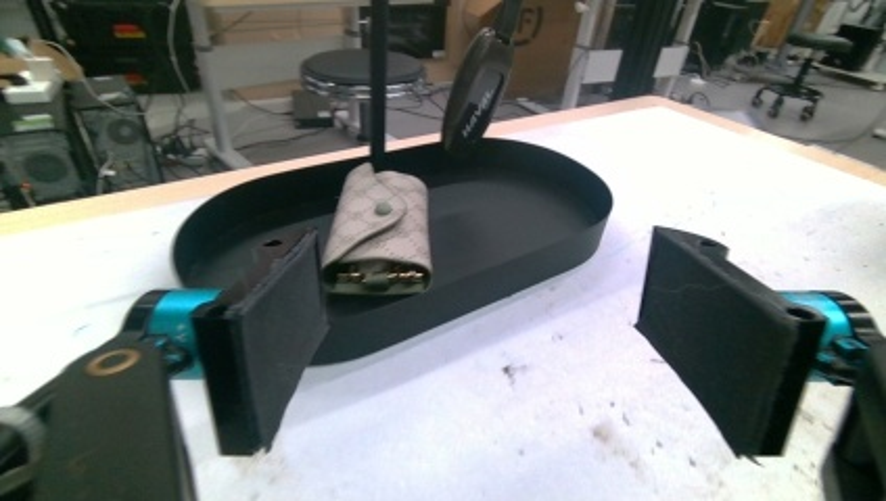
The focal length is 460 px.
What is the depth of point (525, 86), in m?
2.612
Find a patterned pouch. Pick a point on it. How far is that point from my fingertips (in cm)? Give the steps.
Where the fingertips would meet: pixel (481, 280), depth ≈ 11.4 cm
Patterned pouch: pixel (377, 255), depth ≈ 25.0 cm
Ahead = object depth − fingertip depth = 25.0 − 11.4 = 13.6 cm
Right of the fingertips ≈ -4.6 cm
Down from the fingertips ≈ -0.5 cm
Total distance = √(ahead² + right² + down²) = √(13.6² + (-4.6)² + (-0.5)²) = 14.4 cm
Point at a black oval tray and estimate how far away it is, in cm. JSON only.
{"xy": [519, 201], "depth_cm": 37.1}
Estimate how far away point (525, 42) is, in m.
2.465
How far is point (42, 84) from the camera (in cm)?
120.5
